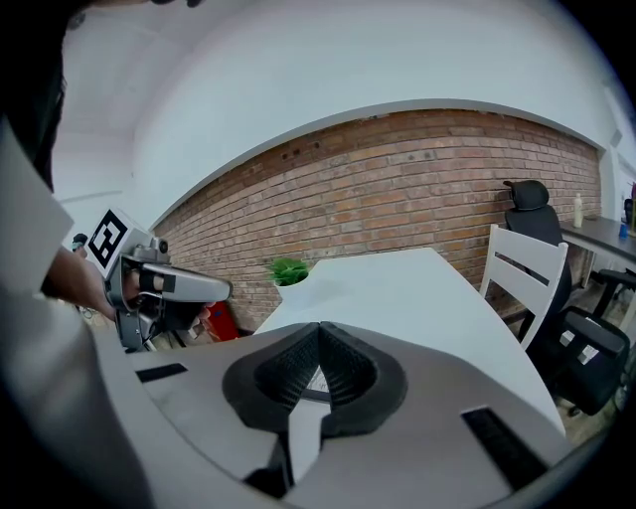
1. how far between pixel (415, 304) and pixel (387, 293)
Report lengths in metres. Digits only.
0.095
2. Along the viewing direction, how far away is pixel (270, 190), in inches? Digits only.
33.7
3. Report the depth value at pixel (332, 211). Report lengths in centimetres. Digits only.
78.6
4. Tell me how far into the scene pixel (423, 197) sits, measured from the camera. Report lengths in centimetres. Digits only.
62.9
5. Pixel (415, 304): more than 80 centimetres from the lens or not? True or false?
false
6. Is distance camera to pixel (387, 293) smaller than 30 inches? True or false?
true
